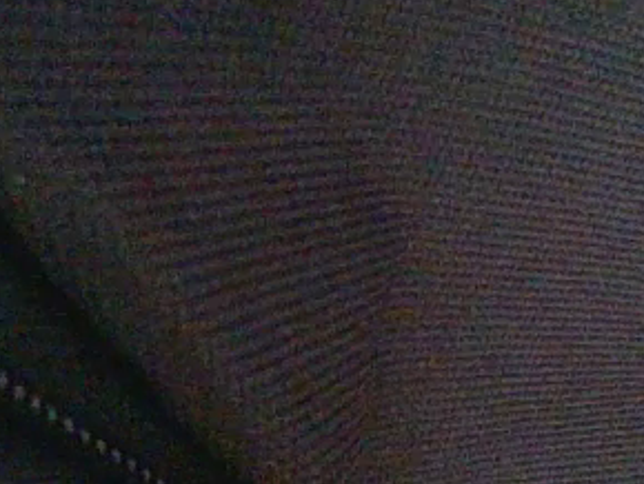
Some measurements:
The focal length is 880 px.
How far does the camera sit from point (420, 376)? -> Approx. 4.5 inches.
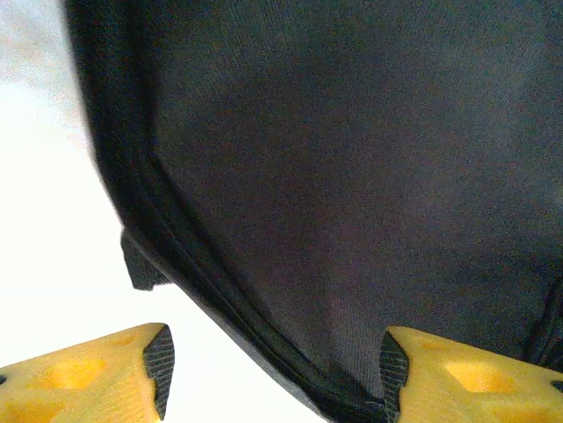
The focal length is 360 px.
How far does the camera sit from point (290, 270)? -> Approx. 7.4 inches.
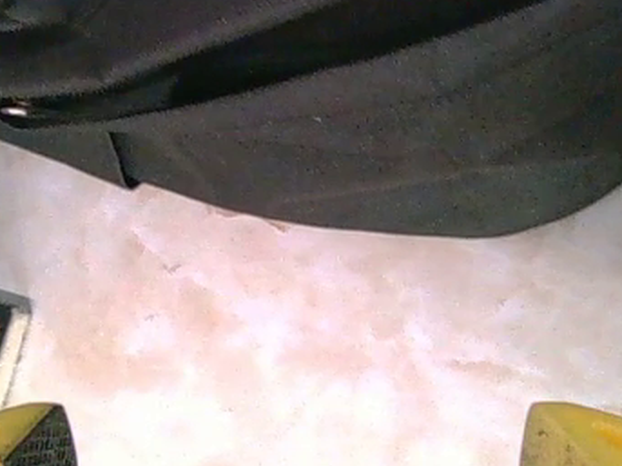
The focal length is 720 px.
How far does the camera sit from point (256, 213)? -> Approx. 10.5 inches.
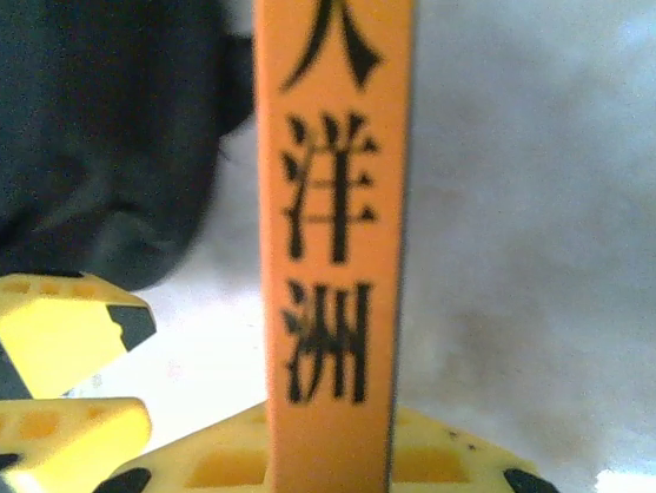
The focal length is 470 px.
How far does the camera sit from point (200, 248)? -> Approx. 10.4 inches.
